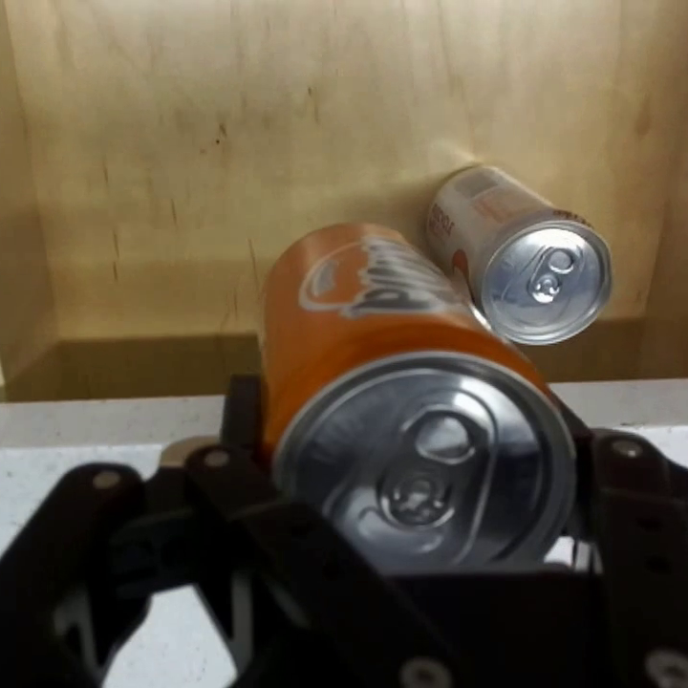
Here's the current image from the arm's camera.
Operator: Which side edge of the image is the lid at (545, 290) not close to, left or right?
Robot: Left.
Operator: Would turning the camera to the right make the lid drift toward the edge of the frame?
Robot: No.
